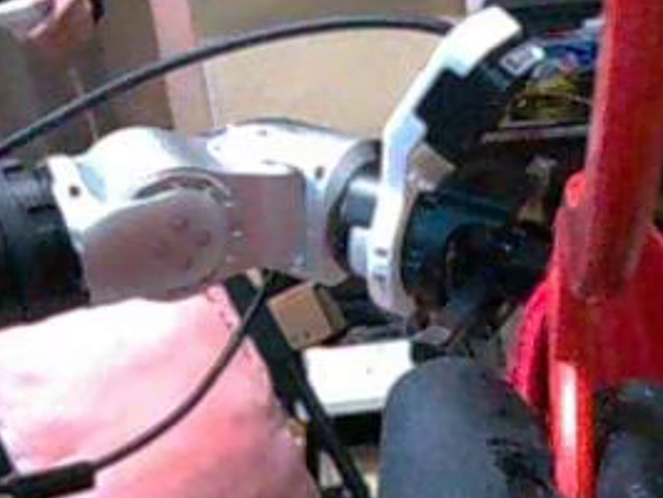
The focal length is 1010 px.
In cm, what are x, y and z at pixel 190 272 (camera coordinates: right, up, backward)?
(-5.8, -1.0, -42.9)

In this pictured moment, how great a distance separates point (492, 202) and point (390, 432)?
0.335 metres

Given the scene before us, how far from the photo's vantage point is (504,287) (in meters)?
0.406

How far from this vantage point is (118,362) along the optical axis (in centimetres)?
89.1

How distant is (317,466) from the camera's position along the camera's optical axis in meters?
1.119

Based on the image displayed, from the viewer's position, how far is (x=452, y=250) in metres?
0.405

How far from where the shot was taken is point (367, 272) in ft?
1.403

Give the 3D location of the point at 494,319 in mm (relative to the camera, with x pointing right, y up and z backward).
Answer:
(67, -29, -413)

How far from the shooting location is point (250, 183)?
0.432m

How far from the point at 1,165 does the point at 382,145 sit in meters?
0.153

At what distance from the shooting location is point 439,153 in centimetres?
40.2

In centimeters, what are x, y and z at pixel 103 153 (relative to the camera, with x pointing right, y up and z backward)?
(-8.9, 3.7, -41.7)

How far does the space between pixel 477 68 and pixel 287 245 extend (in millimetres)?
124

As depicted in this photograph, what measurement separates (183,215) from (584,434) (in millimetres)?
350

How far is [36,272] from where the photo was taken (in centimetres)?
39.2

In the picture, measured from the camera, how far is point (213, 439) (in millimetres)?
920
